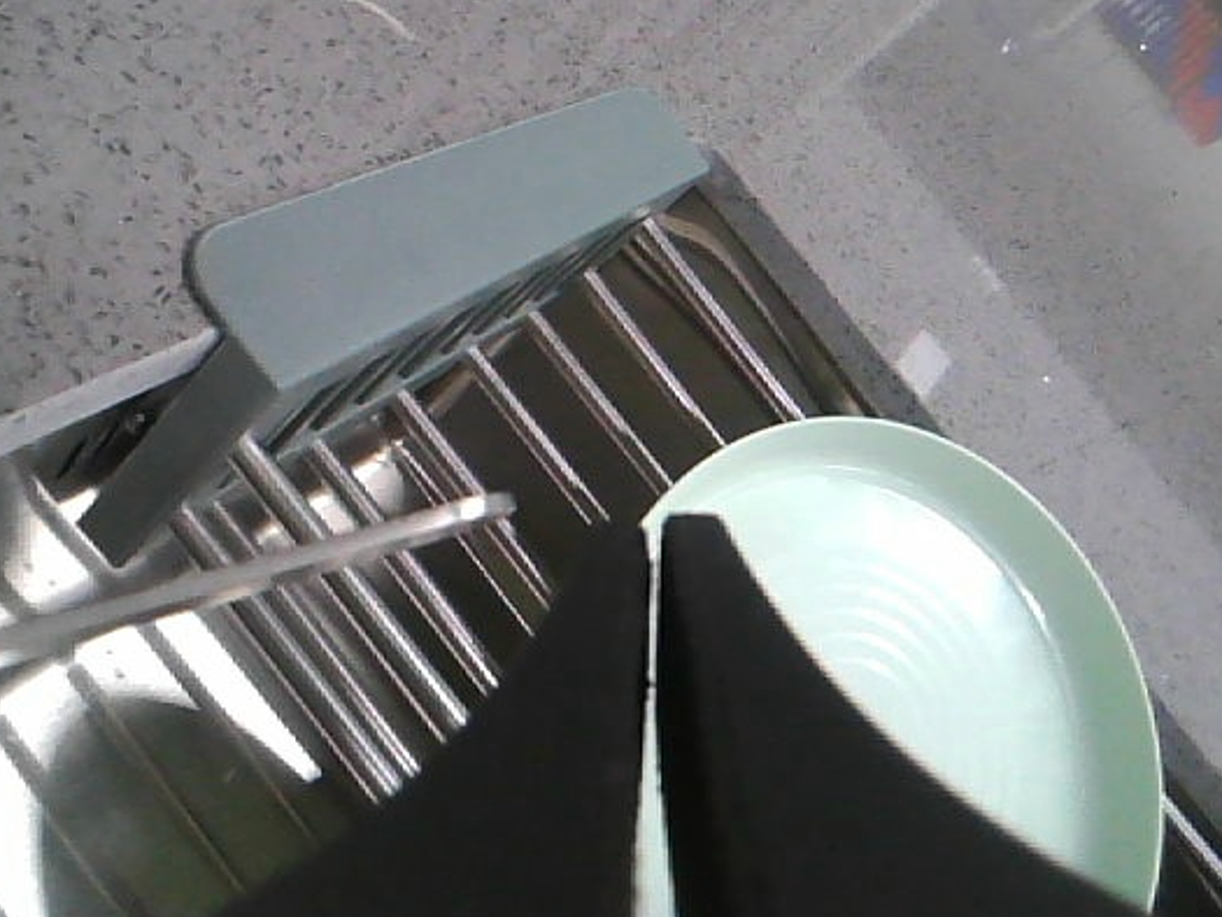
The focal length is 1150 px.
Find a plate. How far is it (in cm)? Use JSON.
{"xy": [911, 564], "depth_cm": 36.0}
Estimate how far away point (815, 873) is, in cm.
6.1
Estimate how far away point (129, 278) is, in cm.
21.5
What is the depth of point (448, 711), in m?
0.242
